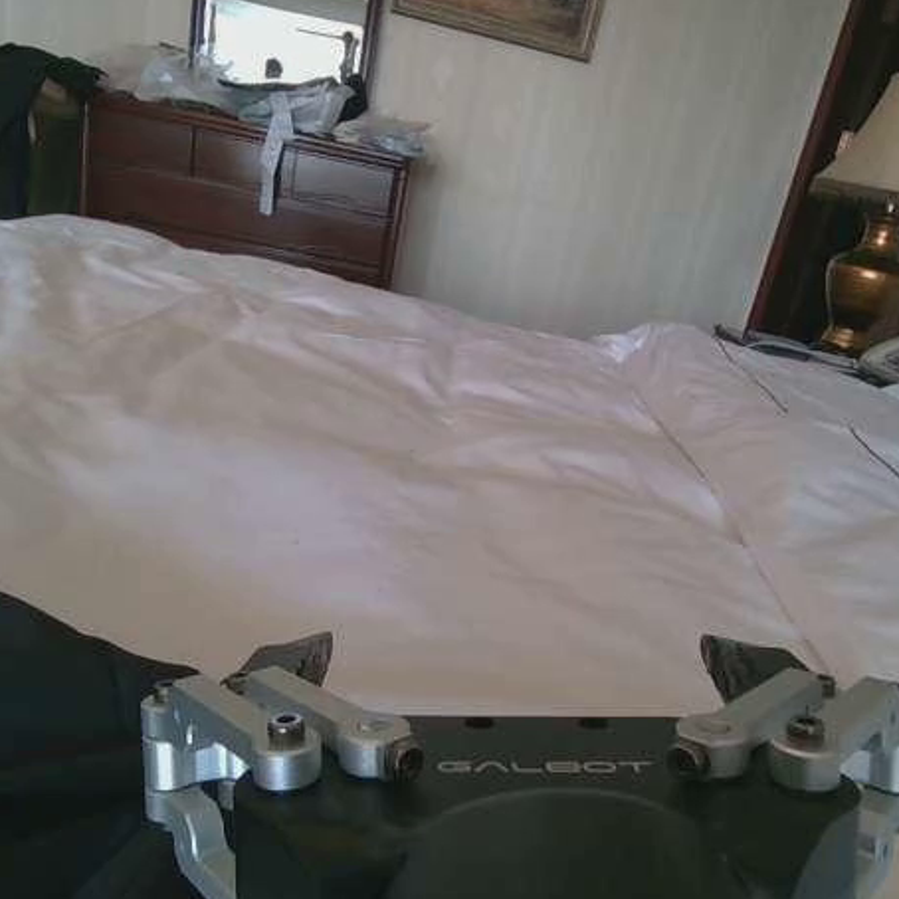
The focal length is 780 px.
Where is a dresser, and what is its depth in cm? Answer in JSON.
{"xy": [175, 173], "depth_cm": 278.2}
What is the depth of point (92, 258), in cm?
120.1
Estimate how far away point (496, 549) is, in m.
0.523
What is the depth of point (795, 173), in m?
3.302
